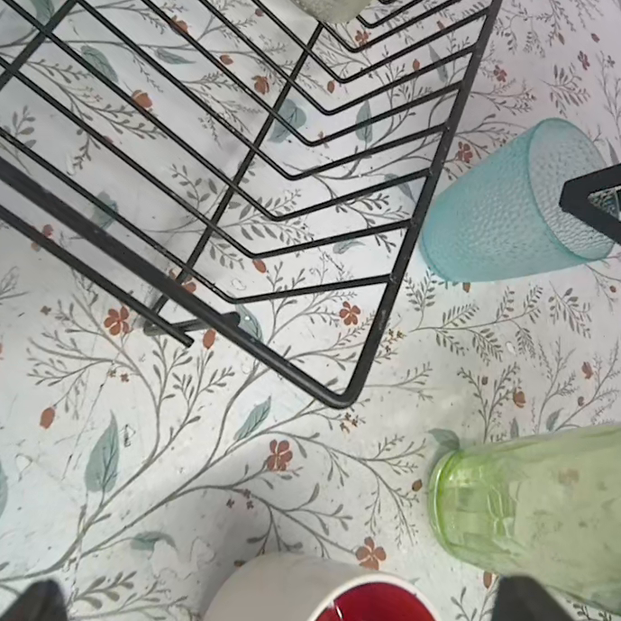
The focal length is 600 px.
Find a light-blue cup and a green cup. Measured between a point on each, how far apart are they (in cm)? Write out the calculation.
Light-blue cup: at (499, 232), depth ≈ 33.2 cm
Green cup: at (607, 510), depth ≈ 24.7 cm
Difference across the image ≈ 11.2 cm
Depth difference = 33.2 - 24.7 = 8.5 cm
Straight-line distance = √(difference across the image² + depth difference²) = √(11.2² + 8.5²) = 14.1 cm
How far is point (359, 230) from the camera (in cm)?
37.5
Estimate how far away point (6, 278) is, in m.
0.27
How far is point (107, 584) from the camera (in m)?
0.26
